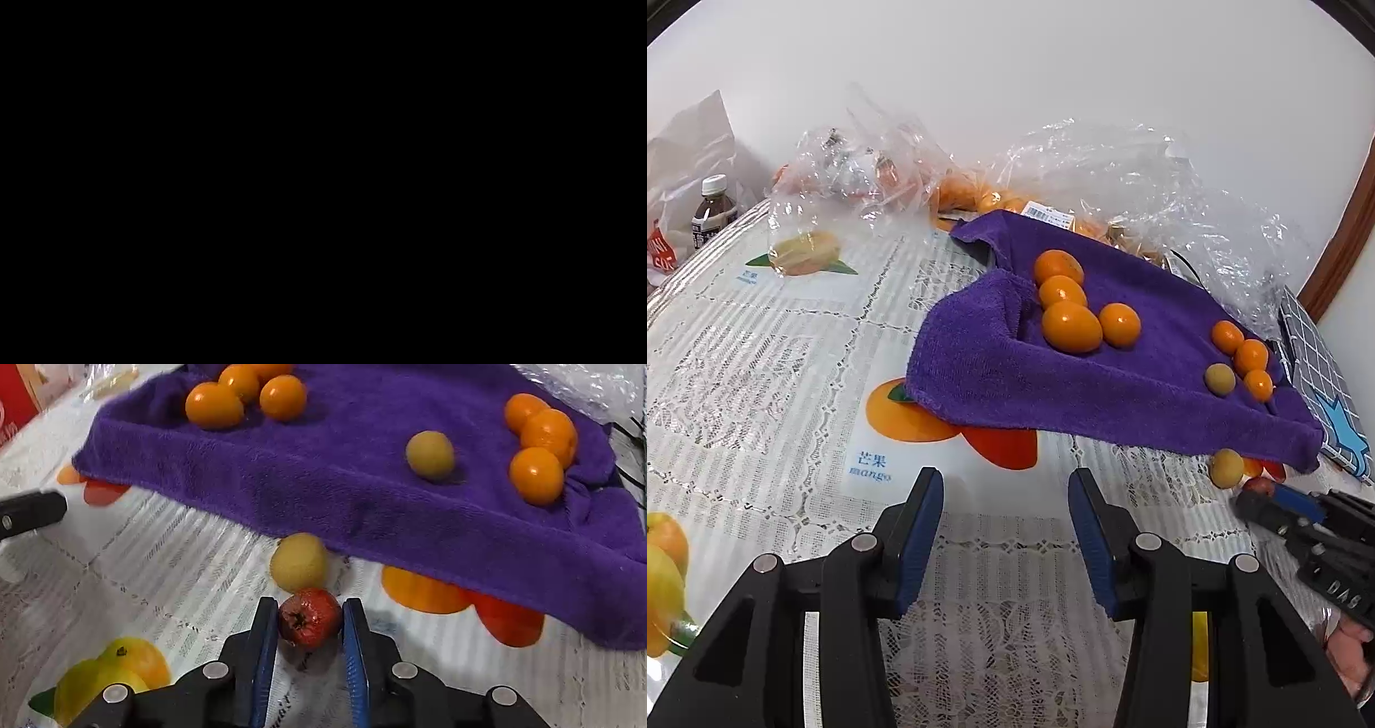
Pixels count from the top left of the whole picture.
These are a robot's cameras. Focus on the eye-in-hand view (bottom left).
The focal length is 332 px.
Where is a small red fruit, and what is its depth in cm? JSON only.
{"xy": [309, 620], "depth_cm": 11.1}
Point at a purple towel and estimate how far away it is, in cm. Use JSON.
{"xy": [357, 459], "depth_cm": 18.9}
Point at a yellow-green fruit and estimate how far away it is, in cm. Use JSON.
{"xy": [430, 455], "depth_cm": 16.3}
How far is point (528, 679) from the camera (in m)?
0.10
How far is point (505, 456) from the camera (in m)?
0.18
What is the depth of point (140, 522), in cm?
17.1
